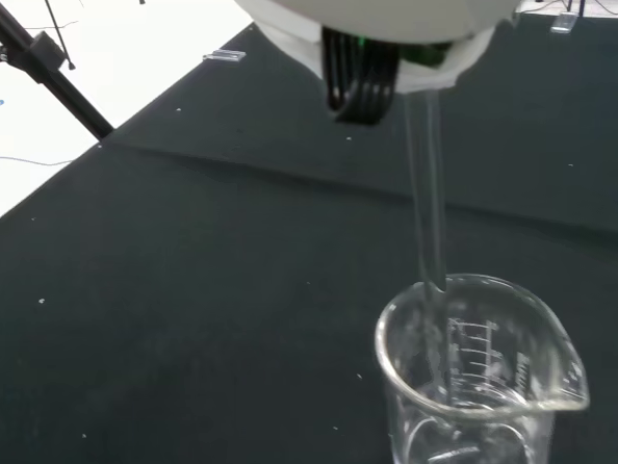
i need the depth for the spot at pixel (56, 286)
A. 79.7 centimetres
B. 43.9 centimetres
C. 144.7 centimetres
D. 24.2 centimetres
B.
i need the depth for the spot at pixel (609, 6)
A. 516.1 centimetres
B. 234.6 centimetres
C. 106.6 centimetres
B.
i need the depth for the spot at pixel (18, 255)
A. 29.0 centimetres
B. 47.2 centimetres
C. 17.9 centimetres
B.
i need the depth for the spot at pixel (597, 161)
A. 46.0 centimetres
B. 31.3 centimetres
A.
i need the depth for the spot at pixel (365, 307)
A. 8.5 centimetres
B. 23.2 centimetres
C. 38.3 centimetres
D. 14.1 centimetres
C.
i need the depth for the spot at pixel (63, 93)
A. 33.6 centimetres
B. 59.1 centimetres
B.
